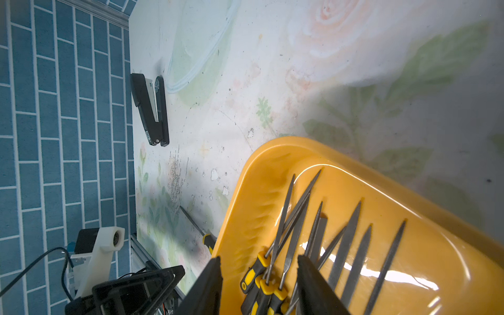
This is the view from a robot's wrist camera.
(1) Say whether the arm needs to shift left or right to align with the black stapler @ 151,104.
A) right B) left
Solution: B) left
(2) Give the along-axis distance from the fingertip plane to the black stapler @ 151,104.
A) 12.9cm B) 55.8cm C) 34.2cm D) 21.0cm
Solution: C) 34.2cm
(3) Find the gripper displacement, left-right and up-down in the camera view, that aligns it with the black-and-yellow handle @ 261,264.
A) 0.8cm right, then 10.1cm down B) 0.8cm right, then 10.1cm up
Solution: A) 0.8cm right, then 10.1cm down
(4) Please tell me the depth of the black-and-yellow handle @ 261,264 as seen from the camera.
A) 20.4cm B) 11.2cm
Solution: A) 20.4cm
